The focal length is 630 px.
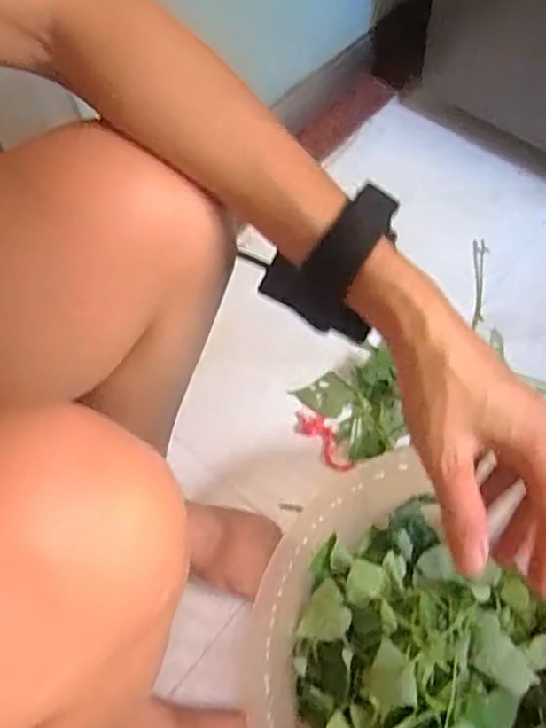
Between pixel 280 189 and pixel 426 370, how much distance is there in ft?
0.352

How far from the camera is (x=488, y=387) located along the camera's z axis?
0.296m

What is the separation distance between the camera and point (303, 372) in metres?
0.734

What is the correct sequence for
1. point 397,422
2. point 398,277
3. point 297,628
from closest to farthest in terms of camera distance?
point 398,277 → point 297,628 → point 397,422

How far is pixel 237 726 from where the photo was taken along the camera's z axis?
0.582m

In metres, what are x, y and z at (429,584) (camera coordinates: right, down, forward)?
(0.143, 0.191, 0.592)

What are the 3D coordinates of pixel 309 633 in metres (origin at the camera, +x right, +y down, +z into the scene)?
(0.035, 0.223, 0.581)

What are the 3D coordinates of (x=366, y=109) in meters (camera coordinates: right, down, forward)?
(0.156, -0.425, 0.977)

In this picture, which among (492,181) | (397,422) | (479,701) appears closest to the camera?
(479,701)

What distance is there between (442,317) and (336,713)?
38.4 cm

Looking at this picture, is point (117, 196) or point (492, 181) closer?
point (117, 196)

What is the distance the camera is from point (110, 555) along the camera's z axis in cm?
24.4

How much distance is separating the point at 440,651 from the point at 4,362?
1.355ft

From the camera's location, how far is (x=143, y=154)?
0.291 meters

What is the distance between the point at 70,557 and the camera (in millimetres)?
240

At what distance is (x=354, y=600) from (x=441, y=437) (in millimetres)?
332

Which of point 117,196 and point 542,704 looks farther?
point 542,704

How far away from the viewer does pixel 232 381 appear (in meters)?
0.740

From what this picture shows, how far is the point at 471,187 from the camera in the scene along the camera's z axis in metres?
0.868

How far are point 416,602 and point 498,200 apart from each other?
0.556m

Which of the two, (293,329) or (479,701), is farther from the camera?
(293,329)

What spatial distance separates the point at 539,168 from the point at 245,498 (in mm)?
578

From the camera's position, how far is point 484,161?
2.793 ft
